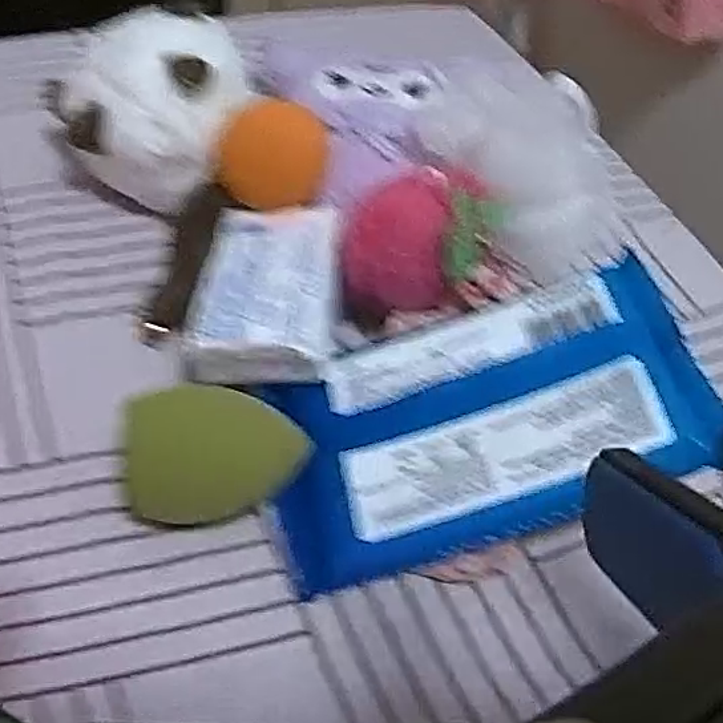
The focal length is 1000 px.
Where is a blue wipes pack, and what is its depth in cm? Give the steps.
Pixel: (472, 444)
Edge pixels: (272, 505), (690, 354)
Span in the image = √((690 - 272)² + (505 - 354)²) = 444 px
Real span ≈ 13.1 cm
Depth = focal length · real span / span in the image = 1000 · 13.1 / 444 = 29.5 cm
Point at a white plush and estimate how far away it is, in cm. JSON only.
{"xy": [160, 99], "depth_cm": 35.7}
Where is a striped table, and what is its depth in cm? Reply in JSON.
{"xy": [47, 471], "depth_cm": 29.1}
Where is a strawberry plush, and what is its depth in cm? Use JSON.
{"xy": [412, 238], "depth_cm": 31.8}
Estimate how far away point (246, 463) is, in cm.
27.2
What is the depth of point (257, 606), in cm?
26.1
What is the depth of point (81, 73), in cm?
37.4
